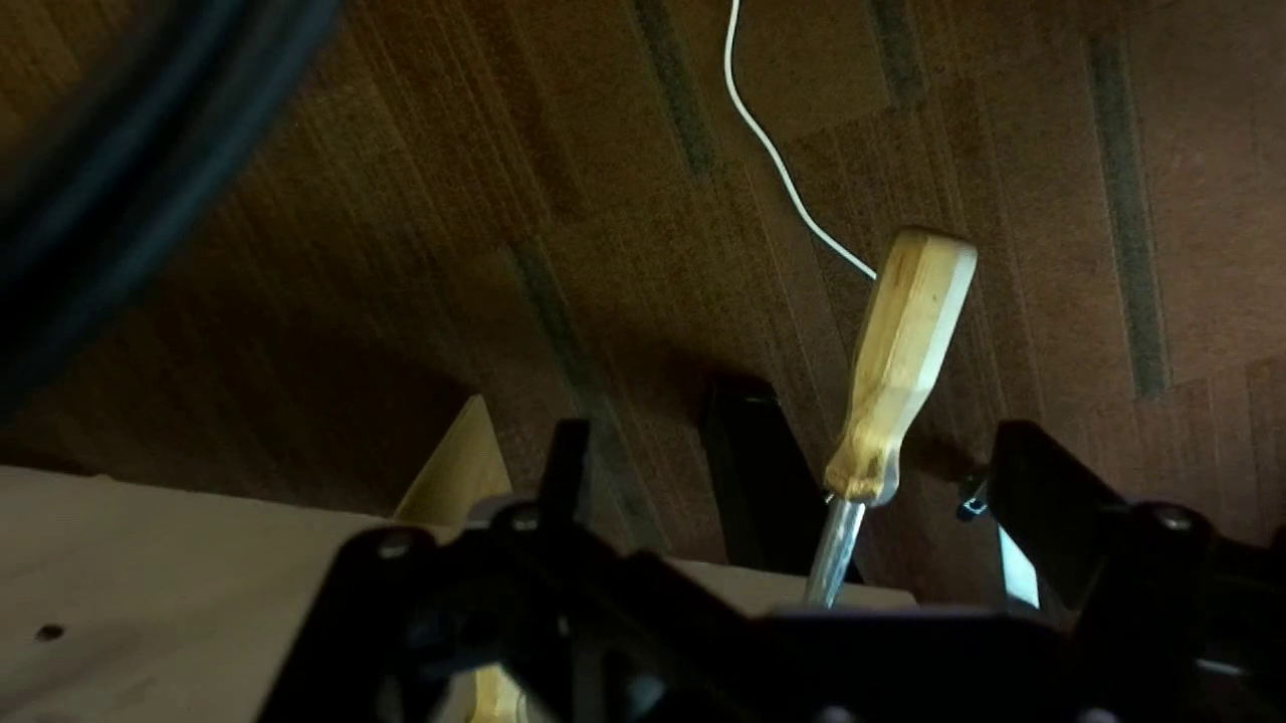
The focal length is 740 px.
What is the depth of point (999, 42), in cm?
106.6
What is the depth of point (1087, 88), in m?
1.093
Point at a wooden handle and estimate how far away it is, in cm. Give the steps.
Position in the image: (912, 312)
Opposite edges: (849, 498), (939, 235)
Span in the image = sqrt((939 - 849)^2 + (498 - 235)^2) = 278 px
Physical span: about 12.1 cm
Depth = focal length * physical span / span in the image = 740 * 12.1 / 278 = 32.2 cm
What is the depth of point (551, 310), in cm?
117.1
